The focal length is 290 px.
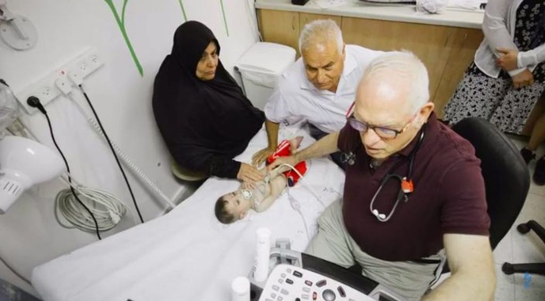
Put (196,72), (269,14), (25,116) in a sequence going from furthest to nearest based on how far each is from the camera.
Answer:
(269,14) > (196,72) > (25,116)

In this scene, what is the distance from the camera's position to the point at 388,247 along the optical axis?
1.05 meters

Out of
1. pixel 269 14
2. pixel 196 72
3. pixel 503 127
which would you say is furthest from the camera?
pixel 269 14

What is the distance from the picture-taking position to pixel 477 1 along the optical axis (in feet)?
6.81

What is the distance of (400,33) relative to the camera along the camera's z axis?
217cm

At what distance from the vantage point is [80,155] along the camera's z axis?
1298 millimetres

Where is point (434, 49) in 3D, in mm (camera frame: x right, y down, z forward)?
(1197, -747, 2143)

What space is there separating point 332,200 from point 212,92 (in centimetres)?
87

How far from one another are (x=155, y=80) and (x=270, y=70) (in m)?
0.95

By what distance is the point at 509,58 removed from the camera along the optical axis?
1659 mm

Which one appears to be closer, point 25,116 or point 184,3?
point 25,116

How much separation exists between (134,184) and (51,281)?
0.63m

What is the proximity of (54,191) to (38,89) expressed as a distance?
43 cm

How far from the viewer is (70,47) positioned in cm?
118

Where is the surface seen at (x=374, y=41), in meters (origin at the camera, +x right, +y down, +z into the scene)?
(0.81, -0.87, 2.30)

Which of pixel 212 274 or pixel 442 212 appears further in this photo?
pixel 212 274

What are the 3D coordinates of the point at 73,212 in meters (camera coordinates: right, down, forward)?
(-0.90, 0.28, 1.31)

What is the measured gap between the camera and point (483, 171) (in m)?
0.92

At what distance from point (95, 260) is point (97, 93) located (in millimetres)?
730

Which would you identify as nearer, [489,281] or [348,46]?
[489,281]

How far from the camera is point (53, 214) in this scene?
1.25 meters

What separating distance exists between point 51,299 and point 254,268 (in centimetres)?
81

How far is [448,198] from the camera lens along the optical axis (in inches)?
32.1
